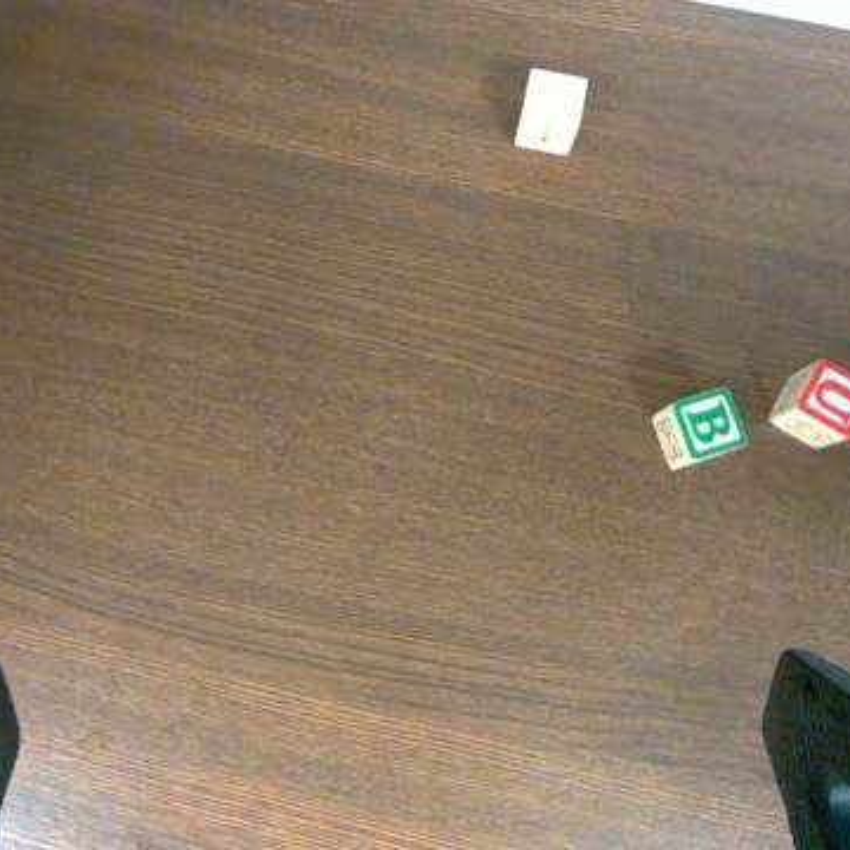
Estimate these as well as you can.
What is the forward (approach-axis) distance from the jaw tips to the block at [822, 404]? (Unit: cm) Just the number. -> 26.5
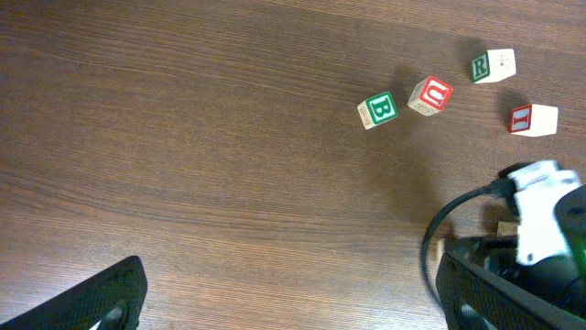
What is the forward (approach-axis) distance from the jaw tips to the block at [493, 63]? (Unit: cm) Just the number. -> 27.5
